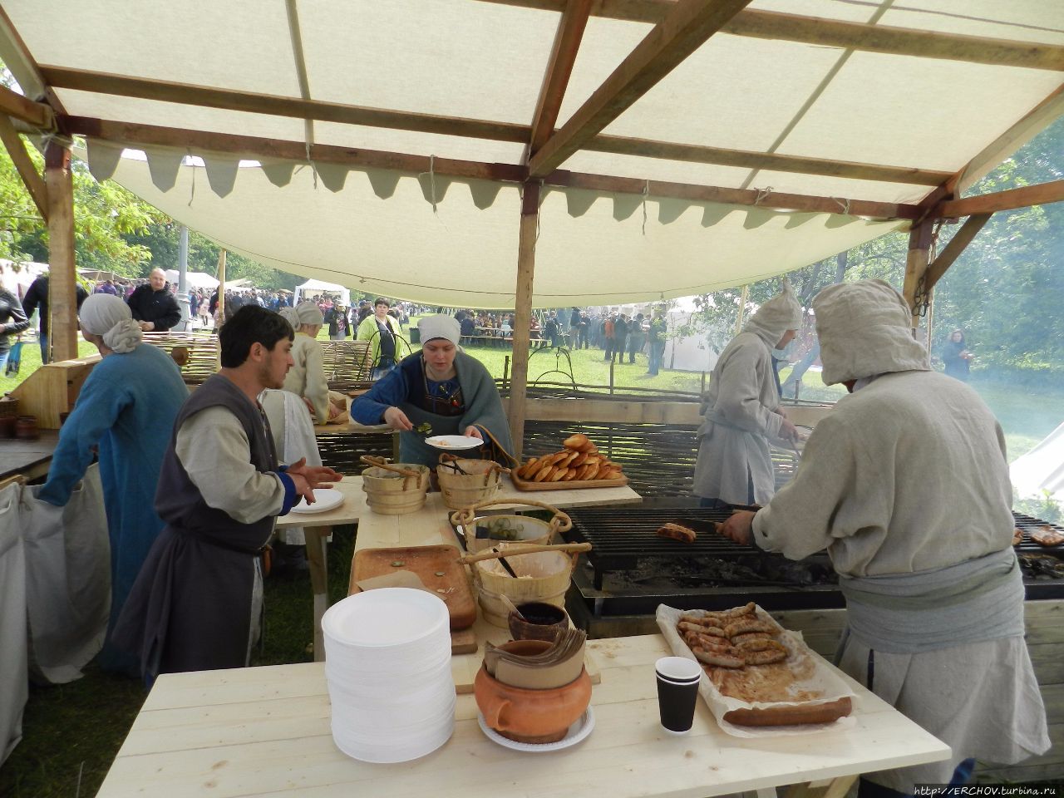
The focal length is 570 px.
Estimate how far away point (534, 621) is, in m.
1.533
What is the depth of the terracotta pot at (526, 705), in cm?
132.9
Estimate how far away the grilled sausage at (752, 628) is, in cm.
203.3
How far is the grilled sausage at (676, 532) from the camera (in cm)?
277.3
